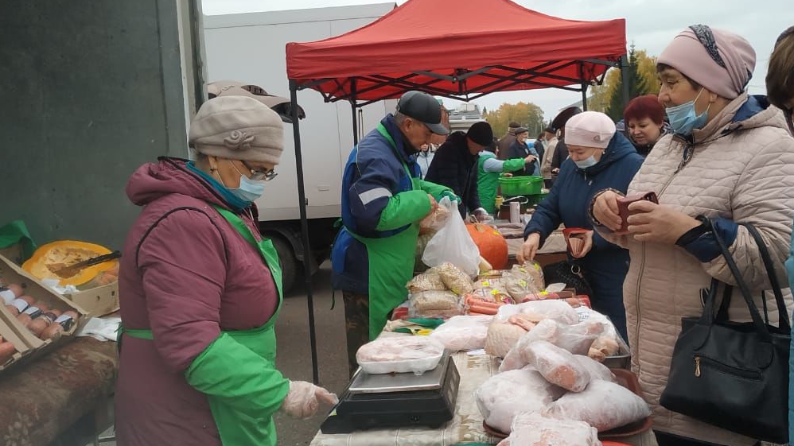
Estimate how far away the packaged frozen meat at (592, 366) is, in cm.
192.9
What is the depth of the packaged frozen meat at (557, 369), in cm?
174.1
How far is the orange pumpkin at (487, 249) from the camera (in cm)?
459.8
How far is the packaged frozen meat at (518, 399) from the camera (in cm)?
175.7
